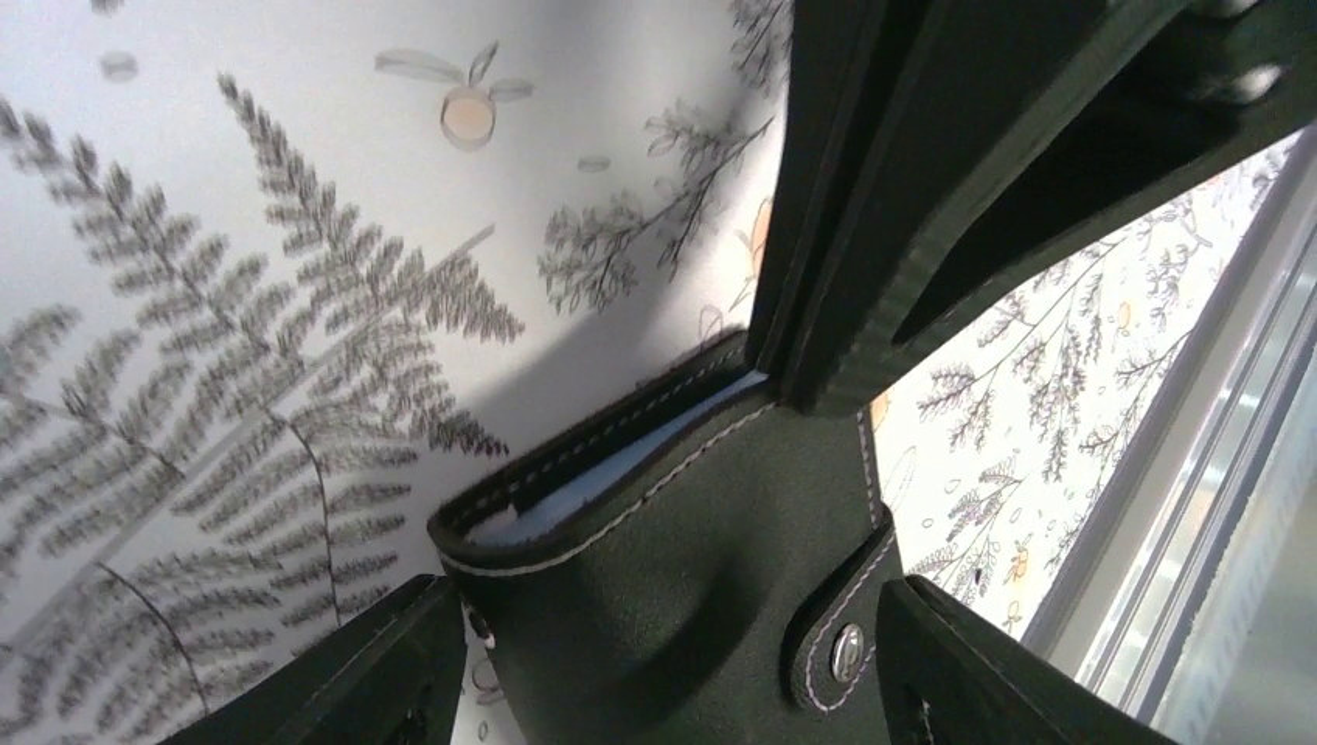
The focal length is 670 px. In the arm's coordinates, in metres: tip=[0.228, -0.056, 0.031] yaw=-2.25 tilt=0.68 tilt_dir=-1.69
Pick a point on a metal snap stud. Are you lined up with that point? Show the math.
Metal snap stud: at (848, 647)
Going straight down, the gripper lands at: (667, 609)
Gap right in the image ≈ 0.039 m
Gap up in the image ≈ -0.018 m
Image right, in the arm's axes = (cos(yaw), sin(yaw)) = (cos(-2.25), sin(-2.25)) = (-0.628, -0.778)
Image up, in the arm's axes = (-sin(yaw), cos(yaw)) = (0.778, -0.628)
Move = gap right × image right + gap up × image up = 0.039 × (-0.628, -0.778) + (-0.018) × (0.778, -0.628) = (-0.038, -0.019) m
Goal = tip + move = (0.228, -0.056) + (-0.038, -0.019) = (0.190, -0.075) m
Distance to move = √((-0.038)² + (-0.019)²) = 0.042 m
Lined up (within 0.02 m)? 0.042 ≥ 0.02, so no
